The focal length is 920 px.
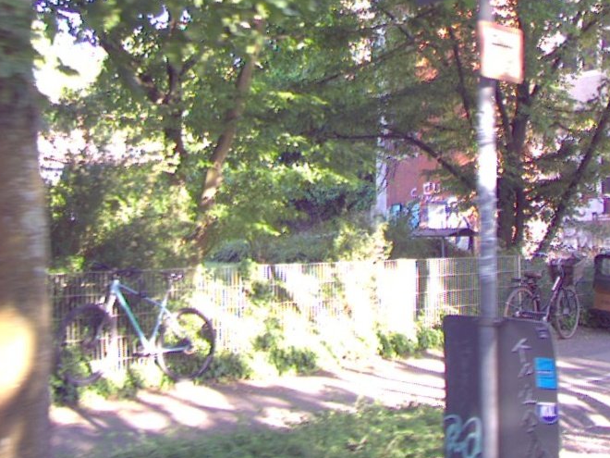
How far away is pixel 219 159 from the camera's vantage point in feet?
39.3

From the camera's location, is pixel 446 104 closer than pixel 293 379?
No

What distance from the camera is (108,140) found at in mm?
10197

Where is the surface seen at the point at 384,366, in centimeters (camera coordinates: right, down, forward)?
(86, 146, 1035)

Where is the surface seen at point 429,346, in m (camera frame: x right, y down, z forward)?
(1.49, 1.39, 11.58)

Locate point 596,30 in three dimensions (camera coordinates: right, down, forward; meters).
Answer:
(5.97, -3.95, 19.92)

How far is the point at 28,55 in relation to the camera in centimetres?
303

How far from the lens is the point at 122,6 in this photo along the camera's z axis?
13.1 ft

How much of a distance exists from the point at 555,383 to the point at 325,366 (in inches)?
92.8

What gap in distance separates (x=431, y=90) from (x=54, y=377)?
862 centimetres

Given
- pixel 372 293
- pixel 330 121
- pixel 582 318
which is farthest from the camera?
pixel 330 121

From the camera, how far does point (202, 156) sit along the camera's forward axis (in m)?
12.0

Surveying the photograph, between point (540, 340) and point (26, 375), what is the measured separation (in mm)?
7417

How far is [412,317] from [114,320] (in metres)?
5.65

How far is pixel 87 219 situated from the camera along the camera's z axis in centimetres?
927

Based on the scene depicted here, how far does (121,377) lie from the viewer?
8492 mm

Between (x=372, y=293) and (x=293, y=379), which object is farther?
(x=372, y=293)

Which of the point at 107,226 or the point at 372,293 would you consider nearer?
the point at 107,226

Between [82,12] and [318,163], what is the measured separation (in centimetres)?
771

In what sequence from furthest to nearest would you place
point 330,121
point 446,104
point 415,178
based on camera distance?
1. point 415,178
2. point 446,104
3. point 330,121

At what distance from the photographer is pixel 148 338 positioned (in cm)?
861

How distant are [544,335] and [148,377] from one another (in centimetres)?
663

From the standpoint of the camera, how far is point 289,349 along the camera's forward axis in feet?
32.5
